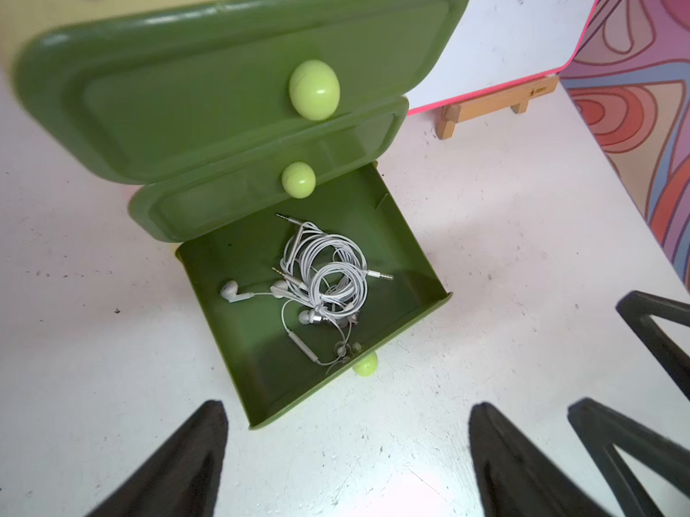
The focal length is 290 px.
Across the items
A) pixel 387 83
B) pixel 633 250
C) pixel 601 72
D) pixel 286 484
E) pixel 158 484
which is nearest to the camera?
pixel 158 484

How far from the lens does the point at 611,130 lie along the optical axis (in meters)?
0.51

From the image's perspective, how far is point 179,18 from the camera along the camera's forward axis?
0.09 m

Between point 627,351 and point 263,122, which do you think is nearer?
point 263,122

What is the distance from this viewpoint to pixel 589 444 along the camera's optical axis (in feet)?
0.44

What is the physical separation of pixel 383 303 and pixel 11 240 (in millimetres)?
340

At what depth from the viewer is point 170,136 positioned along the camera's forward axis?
0.415ft

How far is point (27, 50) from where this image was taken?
3.18 inches

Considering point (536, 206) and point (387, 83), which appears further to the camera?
point (536, 206)

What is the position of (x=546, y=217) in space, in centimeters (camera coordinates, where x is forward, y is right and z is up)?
(39.9, 28.3, 5.3)

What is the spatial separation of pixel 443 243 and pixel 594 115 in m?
0.46

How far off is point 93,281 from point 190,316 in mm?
87

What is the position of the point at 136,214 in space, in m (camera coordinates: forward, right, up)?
(0.163, -0.113, 0.022)

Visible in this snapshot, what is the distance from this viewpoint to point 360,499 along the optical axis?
259 mm

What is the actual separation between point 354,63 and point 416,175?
241 millimetres

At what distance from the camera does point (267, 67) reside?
123 millimetres

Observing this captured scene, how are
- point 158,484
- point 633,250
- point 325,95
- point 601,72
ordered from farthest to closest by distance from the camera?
point 601,72
point 633,250
point 325,95
point 158,484

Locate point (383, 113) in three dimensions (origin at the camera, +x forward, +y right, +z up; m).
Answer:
(0.207, 0.028, 0.097)

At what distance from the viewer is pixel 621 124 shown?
0.50 meters

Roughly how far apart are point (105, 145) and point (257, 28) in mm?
71

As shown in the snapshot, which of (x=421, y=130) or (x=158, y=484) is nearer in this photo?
(x=158, y=484)

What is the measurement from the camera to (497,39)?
32.4 cm

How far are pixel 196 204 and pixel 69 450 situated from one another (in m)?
0.21
